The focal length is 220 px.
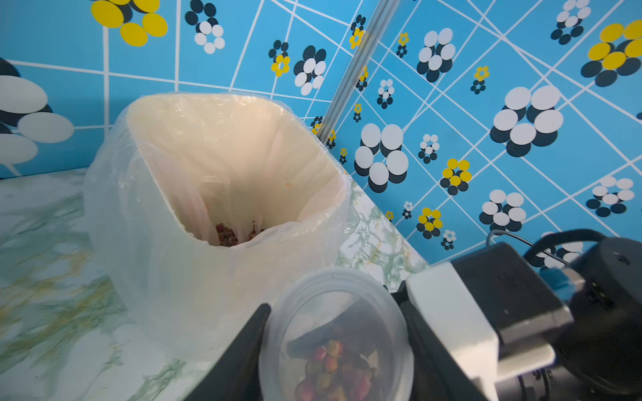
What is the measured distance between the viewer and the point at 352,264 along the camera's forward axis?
575 mm

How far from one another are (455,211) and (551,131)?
281 mm

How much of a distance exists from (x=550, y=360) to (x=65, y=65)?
58.7 centimetres

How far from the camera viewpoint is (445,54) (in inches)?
23.30

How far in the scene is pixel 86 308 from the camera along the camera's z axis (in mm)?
308

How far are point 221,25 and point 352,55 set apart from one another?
16.37 inches

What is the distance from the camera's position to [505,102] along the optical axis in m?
0.544

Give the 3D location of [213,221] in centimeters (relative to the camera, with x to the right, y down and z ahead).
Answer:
(-21.5, 5.6, 40.8)

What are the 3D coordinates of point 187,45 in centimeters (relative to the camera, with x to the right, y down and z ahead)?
(-26.8, -24.8, 41.5)

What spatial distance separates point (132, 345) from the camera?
1.006ft

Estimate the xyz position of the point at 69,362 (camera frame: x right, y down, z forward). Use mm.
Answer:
(-319, 198, 274)

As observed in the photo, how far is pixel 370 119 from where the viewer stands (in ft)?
2.554

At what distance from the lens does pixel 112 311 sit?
0.318m

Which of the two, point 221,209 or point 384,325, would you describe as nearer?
point 384,325

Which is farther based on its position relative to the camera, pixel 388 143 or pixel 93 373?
pixel 388 143

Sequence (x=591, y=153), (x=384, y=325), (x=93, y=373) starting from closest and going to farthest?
(x=384, y=325), (x=93, y=373), (x=591, y=153)

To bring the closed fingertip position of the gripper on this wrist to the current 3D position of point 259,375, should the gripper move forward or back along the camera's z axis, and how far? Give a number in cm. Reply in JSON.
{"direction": "back", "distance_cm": 2.0}

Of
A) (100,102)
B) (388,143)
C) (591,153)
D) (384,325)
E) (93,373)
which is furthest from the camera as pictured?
(388,143)

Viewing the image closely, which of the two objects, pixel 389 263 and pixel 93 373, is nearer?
pixel 93 373

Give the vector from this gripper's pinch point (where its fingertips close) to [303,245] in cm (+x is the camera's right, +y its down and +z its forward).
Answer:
(-2.8, 0.3, 13.2)

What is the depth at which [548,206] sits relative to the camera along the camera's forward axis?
21.48 inches

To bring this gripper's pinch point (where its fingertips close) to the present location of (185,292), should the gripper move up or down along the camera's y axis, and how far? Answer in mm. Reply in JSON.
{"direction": "down", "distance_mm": 29}

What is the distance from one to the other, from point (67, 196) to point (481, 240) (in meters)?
0.935

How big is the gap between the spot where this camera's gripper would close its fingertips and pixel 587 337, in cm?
14.3

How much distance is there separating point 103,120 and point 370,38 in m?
0.677

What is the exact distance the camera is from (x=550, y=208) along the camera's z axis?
0.543 m

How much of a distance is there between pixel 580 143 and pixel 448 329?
2.135 feet
